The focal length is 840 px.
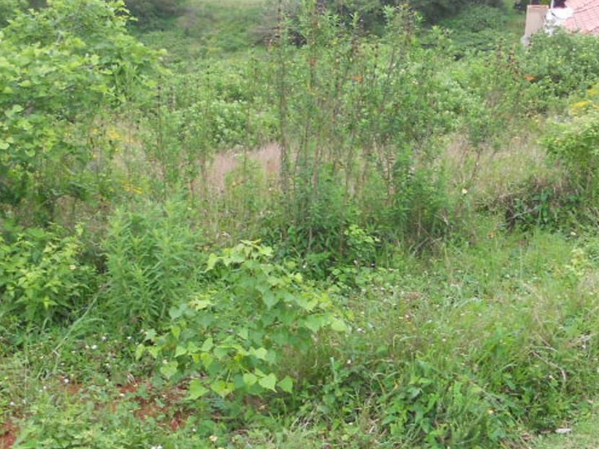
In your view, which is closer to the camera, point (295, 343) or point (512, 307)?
point (295, 343)

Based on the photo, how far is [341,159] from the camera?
594cm

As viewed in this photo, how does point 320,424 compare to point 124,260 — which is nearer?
point 320,424

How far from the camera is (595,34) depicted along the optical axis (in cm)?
1765

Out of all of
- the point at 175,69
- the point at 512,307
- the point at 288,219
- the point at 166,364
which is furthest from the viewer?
the point at 175,69

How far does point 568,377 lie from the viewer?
4.20 m

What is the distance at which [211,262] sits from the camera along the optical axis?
3.91 meters

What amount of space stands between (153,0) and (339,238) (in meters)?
32.8

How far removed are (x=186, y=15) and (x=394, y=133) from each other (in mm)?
32266

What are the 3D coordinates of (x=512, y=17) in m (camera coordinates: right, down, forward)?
(8.85, -8.62, 34.69)

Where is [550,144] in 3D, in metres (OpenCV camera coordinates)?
(2.05, -0.65, 6.78)

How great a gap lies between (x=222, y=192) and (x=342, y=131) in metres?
0.94

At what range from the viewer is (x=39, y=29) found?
19.1 feet

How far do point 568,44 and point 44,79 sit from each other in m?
12.5

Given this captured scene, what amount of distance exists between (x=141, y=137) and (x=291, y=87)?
1154mm

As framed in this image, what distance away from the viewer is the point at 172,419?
3.92m

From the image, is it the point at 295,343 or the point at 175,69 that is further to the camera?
the point at 175,69

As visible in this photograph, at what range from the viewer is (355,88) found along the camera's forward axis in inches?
231

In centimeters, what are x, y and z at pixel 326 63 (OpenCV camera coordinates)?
(20, -114, 593)

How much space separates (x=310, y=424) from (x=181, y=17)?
113ft

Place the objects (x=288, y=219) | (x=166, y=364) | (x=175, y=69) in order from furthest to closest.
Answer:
(x=175, y=69) > (x=288, y=219) > (x=166, y=364)

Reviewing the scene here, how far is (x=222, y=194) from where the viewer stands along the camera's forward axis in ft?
19.3

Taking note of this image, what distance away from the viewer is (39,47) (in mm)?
5368
